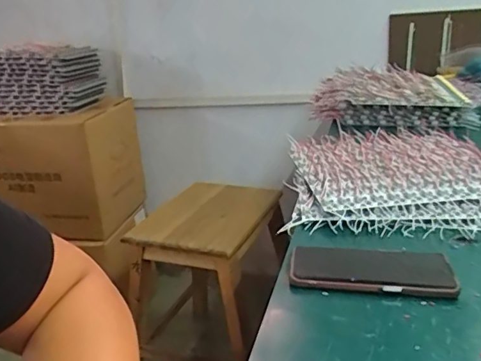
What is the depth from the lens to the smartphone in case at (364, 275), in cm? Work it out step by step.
Edge pixels: (289, 268), (455, 276)
Real span parallel to the image plane ~ 17.5 cm
Apparent span = sqrt((455 - 289)**2 + (276 - 268)**2) = 166 px
Focal length ~ 500 px
Depth = focal length * real span / apparent span = 500 * 17.5 / 166 = 52.7 cm
